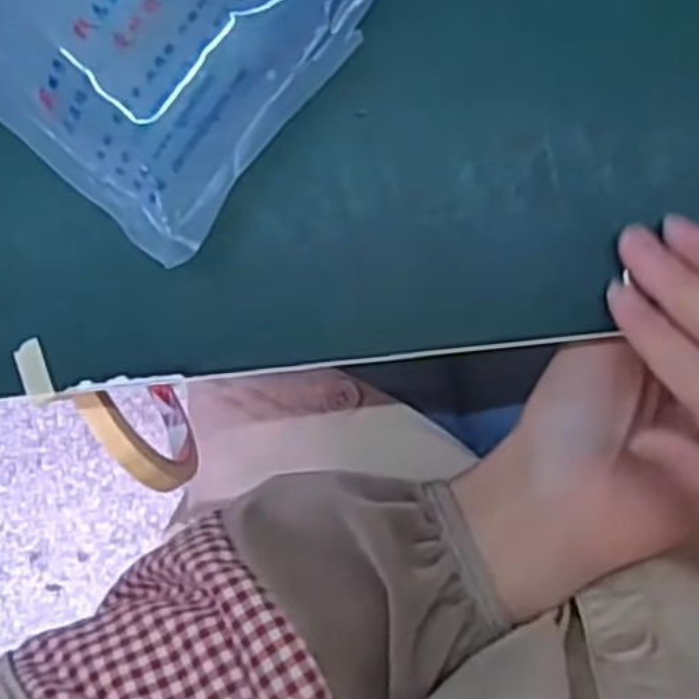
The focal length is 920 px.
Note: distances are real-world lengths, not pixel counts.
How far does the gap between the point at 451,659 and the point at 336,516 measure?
0.190 feet

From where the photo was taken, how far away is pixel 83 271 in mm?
330

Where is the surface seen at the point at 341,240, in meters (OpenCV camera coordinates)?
(-0.003, -0.039, 0.318)

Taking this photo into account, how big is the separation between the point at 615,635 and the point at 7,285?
0.24 meters

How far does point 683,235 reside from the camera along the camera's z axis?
0.984ft

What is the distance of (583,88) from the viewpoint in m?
0.31

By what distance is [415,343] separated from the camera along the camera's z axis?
0.32m

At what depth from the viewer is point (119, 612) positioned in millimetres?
344

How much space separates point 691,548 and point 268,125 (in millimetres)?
206

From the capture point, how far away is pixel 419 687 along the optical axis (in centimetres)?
30.9

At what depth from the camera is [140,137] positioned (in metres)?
0.29

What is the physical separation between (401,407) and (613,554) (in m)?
0.14

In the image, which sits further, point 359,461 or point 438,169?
point 359,461

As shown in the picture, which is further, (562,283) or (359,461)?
(359,461)

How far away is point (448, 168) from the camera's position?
1.025 feet

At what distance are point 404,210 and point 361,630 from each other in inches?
5.53

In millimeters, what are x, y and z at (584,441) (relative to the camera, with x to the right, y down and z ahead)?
(79, 30, 325)

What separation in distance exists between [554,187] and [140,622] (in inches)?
8.30

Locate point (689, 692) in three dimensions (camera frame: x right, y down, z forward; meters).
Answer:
(0.094, 0.094, 0.275)

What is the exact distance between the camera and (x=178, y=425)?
0.45 meters
